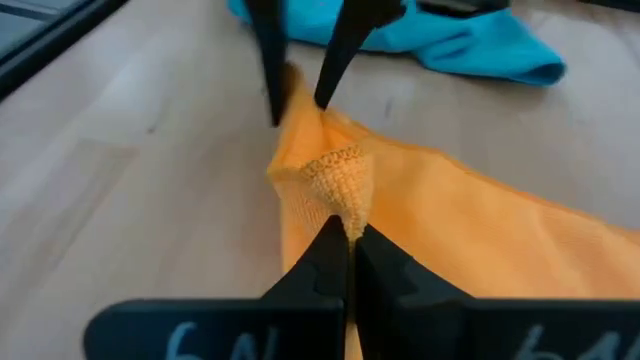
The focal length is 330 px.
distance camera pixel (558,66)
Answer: 25.6 centimetres.
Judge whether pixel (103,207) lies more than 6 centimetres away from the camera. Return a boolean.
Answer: True
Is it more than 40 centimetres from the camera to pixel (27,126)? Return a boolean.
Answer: False
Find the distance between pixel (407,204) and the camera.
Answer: 17.9 centimetres.
